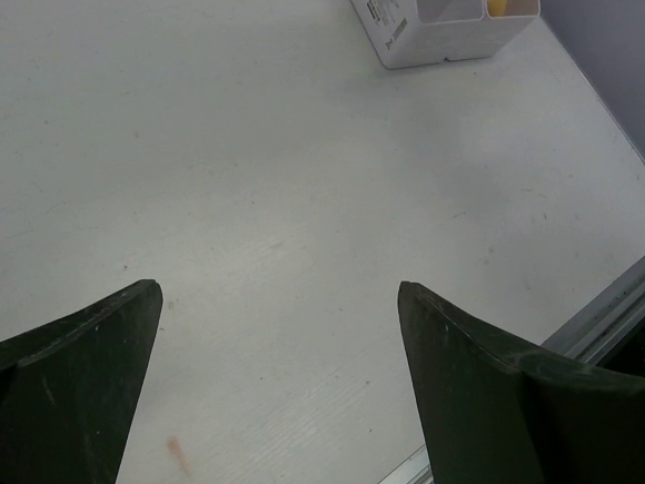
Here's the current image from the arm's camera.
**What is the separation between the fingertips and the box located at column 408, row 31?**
The distance separating the box located at column 408, row 31 from the fingertips is 16 in.

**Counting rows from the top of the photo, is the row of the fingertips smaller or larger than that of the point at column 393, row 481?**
The row number is smaller for the fingertips.

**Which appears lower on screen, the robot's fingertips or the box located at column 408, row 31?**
The robot's fingertips are lower in the shot.

